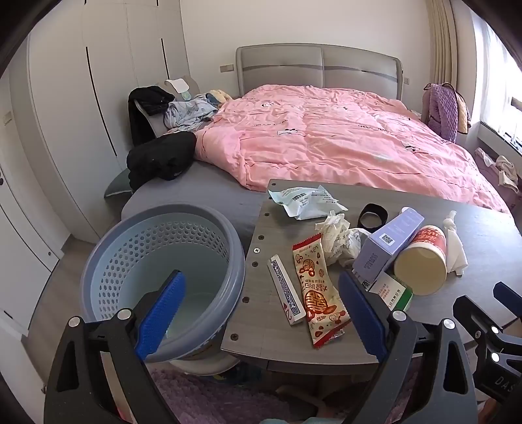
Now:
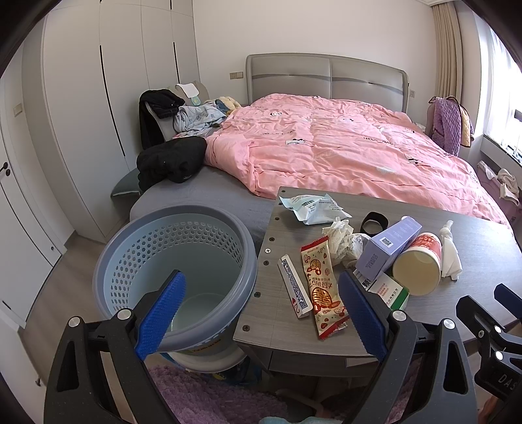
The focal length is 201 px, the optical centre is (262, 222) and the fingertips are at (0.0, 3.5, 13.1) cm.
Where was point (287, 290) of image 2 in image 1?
[278, 294]
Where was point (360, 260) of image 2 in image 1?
[358, 260]
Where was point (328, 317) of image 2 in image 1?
[322, 325]
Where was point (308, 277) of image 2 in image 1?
[301, 279]
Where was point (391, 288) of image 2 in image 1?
[392, 290]
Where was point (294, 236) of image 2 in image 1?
[285, 233]
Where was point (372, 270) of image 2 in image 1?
[371, 271]
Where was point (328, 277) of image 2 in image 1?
[322, 278]
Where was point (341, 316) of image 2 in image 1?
[337, 323]
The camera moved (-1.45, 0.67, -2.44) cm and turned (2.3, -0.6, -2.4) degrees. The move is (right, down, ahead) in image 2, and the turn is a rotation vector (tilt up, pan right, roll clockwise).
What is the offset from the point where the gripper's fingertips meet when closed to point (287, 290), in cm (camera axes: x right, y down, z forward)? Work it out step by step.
Match in image 1: (278, 294)
Lens distortion: small
Without the rotation = (278, 294) rotated by (-2.3, 0.6, 2.4) degrees = (277, 304)
Parallax in y = 304 - 290 = 14 px
Pixels from centre = 304 - 222 = 82 px
Depth = (focal length * move down - pixels from centre * move ahead) / parallax = (201 * 0.67 - 82 * (-2.44)) / 14 = (134.67 - (-200.08)) / 14 = 334.75 / 14 = 23.9 cm
Right of the camera: about 3.2 cm
Down from the camera: about 8.4 cm
From the fingertips = (right, down, depth) - fingertips = (3.2, 8.4, 23.9) - (0.0, 3.5, 13.1) = (3.2, 4.9, 10.8) cm
Would closing now pinch that exact spot? no
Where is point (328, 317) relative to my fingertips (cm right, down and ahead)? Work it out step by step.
Match in image 1: (322, 325)
Lens distortion: too large to triangulate
Depth by eye: about 19.2 cm
Right of the camera: about 7.1 cm
Down from the camera: about 10.2 cm
From the fingertips = (right, down, depth) - fingertips = (7.1, 10.2, 19.2) - (0.0, 3.5, 13.1) = (7.1, 6.7, 6.1) cm
Would closing now pinch that exact spot? no
